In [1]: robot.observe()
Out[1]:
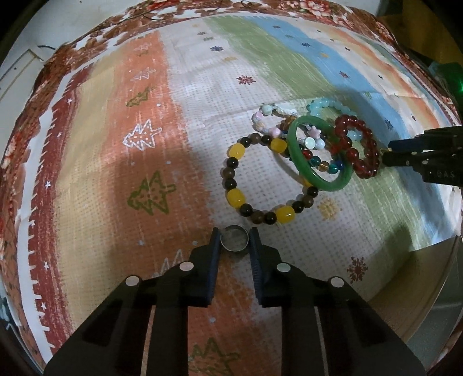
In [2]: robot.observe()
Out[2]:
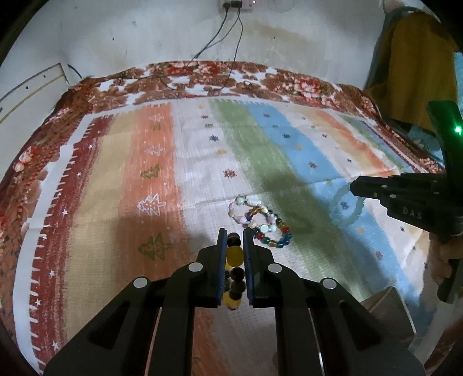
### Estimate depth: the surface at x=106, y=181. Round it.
25 centimeters

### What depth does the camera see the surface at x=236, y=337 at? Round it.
13 centimeters

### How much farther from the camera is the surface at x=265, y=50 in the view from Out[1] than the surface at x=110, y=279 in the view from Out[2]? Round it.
8 centimeters

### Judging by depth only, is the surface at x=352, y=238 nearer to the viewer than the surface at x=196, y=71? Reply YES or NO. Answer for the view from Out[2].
YES

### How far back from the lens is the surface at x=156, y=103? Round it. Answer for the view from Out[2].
48 centimeters

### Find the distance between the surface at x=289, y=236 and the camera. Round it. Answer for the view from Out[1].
12 centimeters

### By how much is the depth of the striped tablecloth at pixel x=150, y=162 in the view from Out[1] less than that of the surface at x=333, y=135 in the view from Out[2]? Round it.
36 centimeters

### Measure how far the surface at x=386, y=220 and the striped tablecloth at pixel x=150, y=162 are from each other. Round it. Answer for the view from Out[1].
24 centimeters

